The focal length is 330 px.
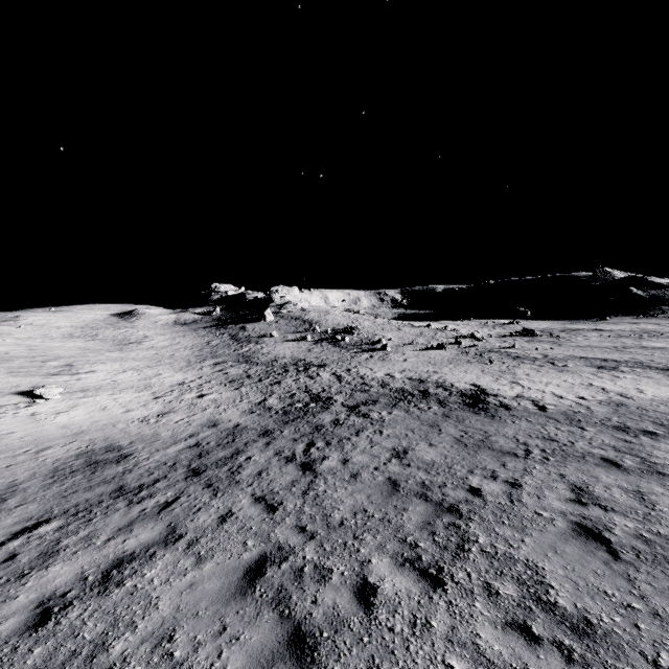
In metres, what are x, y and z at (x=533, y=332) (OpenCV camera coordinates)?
(34.57, -0.27, 58.06)

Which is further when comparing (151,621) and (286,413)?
(286,413)

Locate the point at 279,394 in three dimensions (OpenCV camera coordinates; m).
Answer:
(-3.99, 4.37, 24.34)

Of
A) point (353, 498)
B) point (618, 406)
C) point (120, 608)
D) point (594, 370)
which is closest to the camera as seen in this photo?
point (120, 608)

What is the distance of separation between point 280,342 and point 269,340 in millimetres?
3294

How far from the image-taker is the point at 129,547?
22.1ft

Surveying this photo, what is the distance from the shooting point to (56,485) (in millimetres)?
10602

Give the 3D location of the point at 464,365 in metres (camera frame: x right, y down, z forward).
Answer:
(12.35, 2.93, 31.73)

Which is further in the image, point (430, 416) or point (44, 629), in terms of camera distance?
point (430, 416)

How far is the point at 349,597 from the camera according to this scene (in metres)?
4.82

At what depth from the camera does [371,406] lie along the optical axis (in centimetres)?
1909

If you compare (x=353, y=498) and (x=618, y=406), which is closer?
(x=353, y=498)

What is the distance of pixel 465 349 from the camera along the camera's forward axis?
4300 centimetres

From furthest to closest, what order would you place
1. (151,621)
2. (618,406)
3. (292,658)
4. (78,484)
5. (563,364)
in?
(563,364)
(618,406)
(78,484)
(151,621)
(292,658)

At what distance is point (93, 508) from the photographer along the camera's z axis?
877 cm

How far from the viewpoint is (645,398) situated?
54.3 ft

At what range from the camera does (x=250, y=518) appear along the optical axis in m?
7.50

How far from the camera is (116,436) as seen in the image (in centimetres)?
1609

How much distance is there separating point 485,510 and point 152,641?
6.10 metres

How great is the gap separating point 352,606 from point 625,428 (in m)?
12.7

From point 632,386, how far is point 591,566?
20.1 m

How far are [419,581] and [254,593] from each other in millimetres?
2513

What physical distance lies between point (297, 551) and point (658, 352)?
43.9m
